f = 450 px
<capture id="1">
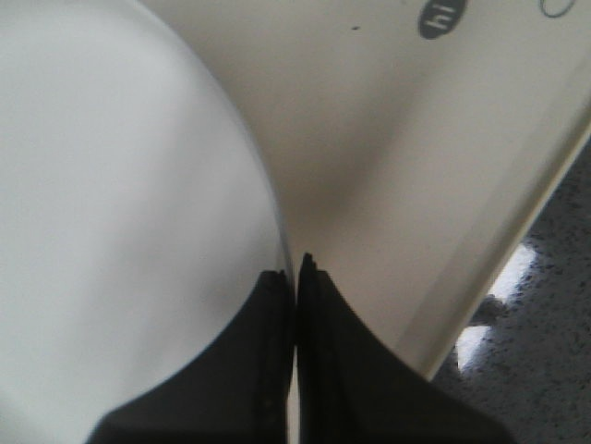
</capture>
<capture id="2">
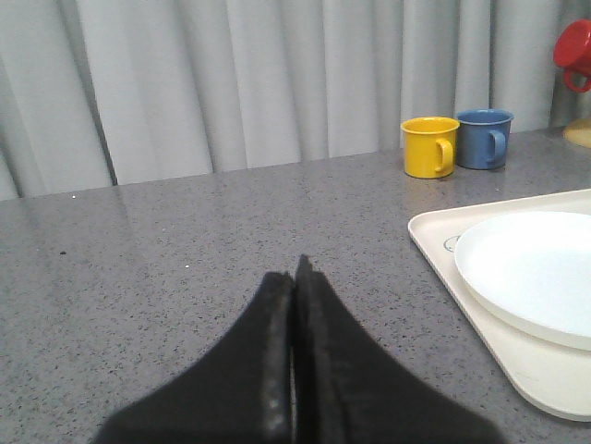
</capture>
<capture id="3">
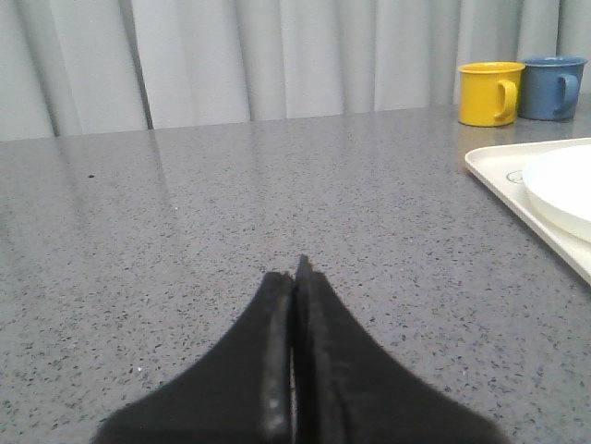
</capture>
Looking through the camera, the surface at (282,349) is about 0.082 m away.
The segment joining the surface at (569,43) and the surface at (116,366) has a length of 0.743 m.
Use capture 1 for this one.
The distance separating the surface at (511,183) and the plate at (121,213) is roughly 0.161 m.
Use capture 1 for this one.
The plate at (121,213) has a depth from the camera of 0.153 m.
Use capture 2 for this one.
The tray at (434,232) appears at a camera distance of 0.491 m.
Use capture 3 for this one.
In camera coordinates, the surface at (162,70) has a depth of 0.669 m.
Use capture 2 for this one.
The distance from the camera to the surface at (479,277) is 0.407 m.
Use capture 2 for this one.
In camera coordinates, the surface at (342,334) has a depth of 0.086 m.
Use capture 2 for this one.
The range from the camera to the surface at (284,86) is 0.703 m.
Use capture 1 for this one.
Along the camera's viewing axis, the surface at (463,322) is 0.201 m out.
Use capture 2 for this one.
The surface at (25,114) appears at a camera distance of 0.667 m.
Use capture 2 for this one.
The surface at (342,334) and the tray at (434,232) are 0.429 m apart.
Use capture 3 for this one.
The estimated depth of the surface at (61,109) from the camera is 0.708 m.
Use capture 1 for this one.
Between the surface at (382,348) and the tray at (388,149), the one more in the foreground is the surface at (382,348).
